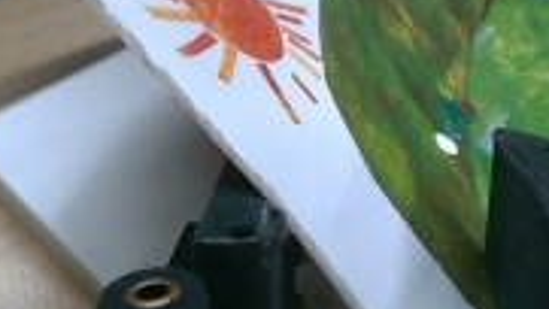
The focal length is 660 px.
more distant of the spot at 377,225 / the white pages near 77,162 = white pages near 77,162
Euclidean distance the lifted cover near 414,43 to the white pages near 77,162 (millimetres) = 73
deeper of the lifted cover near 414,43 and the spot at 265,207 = lifted cover near 414,43
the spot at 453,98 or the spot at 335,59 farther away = spot at 453,98
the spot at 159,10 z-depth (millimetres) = 91
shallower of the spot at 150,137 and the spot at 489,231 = spot at 489,231
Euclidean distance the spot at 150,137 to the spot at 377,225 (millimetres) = 58
